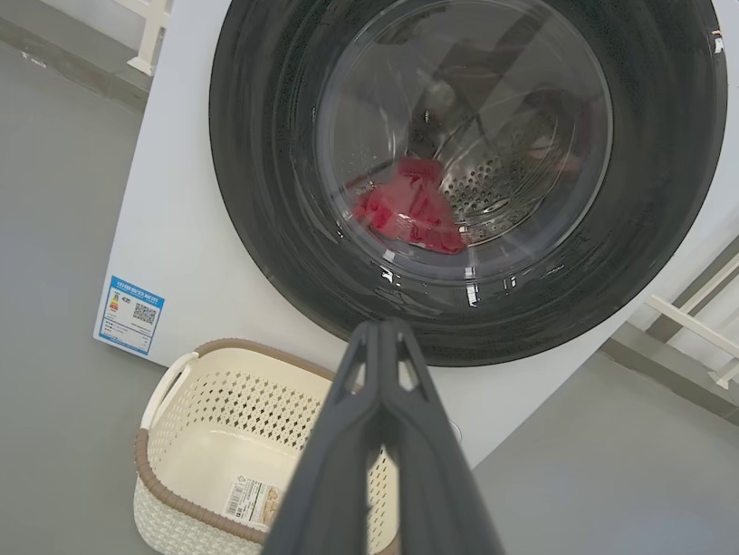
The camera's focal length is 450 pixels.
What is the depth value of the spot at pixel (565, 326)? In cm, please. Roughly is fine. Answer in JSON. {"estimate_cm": 47}
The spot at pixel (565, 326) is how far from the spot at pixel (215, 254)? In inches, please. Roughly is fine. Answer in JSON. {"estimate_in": 15}
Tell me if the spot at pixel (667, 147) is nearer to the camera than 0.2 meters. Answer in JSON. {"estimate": false}
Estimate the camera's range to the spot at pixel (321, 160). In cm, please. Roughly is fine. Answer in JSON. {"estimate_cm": 45}
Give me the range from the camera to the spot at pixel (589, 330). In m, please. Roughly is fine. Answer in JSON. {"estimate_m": 0.52}
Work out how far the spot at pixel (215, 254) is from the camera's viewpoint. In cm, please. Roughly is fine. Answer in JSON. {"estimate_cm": 50}
